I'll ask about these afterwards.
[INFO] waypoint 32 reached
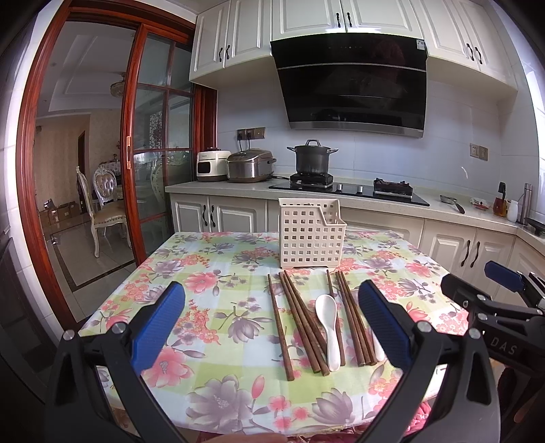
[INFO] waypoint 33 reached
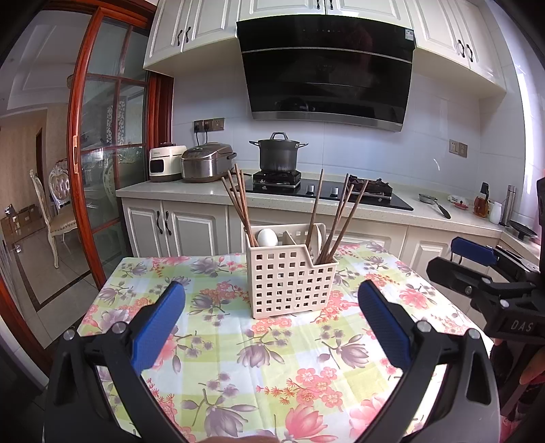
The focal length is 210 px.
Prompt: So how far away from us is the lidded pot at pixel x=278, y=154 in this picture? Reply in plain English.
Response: The lidded pot at pixel x=278, y=154 sits about 95 cm away.

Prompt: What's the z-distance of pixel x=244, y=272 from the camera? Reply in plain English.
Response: That's 49 cm.

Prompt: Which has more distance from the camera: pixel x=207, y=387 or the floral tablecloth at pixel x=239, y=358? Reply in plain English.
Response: The more distant is the floral tablecloth at pixel x=239, y=358.

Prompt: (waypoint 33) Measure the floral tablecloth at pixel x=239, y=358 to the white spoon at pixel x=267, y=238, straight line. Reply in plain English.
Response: About 20 cm apart.

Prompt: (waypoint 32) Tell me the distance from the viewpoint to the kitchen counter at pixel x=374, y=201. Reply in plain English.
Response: Approximately 79 cm.

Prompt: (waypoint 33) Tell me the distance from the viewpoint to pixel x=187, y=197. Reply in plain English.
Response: Close to 88 cm.

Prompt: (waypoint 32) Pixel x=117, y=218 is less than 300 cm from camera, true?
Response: Yes.

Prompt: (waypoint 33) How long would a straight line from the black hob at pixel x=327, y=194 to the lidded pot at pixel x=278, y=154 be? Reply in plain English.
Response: About 30 cm, straight-line.

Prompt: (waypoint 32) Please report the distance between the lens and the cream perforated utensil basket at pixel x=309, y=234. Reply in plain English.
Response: It's about 44 cm away.

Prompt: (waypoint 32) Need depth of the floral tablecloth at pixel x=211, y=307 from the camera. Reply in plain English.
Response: Estimated at 34 cm.

